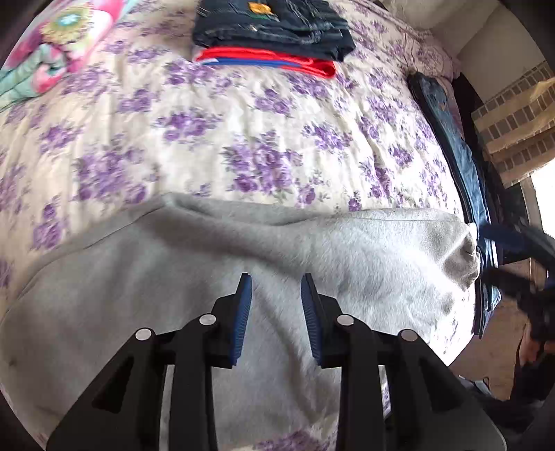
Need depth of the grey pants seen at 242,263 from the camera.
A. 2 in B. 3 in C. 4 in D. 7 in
D.
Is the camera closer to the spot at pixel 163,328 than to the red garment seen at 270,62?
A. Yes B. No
A.
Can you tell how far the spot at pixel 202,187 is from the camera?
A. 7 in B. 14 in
A.
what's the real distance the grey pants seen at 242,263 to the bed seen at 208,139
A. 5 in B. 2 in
A.
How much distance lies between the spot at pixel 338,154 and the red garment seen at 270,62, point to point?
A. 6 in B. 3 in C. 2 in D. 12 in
A.
